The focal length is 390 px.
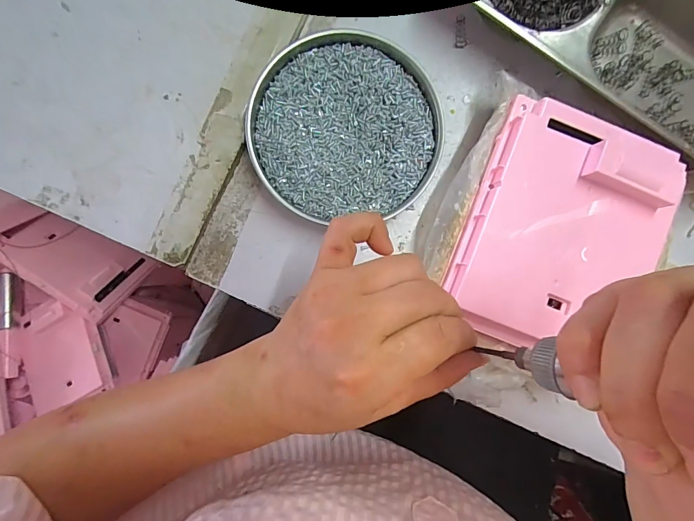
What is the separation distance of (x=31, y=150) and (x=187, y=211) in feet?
0.38

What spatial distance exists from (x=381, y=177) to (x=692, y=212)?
25.7cm

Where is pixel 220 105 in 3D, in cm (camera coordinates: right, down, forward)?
(-9.2, -11.3, 28.1)

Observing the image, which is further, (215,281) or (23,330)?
(23,330)

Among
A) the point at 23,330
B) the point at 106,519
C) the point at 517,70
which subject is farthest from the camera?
the point at 23,330

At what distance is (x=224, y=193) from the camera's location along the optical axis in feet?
0.95

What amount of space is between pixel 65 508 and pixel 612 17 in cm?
50.9

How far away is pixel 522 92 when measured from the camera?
27.1 cm

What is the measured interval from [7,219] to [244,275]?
44.8cm

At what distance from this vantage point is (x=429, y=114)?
0.926 ft

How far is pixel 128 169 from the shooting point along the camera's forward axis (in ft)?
0.90

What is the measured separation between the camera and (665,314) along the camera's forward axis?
0.10 meters

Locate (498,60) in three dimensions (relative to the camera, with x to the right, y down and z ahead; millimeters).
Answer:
(118, -156, 301)

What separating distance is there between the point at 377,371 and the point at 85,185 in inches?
9.85

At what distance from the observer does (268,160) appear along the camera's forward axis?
275 millimetres

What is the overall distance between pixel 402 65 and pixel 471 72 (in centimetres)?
6.0

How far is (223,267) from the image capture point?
290mm

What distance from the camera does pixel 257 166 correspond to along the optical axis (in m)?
0.27

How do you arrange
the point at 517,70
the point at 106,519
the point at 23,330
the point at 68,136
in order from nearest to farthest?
the point at 106,519 → the point at 68,136 → the point at 517,70 → the point at 23,330

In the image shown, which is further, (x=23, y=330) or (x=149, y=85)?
(x=23, y=330)

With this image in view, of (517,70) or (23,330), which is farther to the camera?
(23,330)

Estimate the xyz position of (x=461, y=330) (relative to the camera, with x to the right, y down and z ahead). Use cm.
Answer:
(5.5, 3.3, 18.4)

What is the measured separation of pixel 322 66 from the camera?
0.28 meters
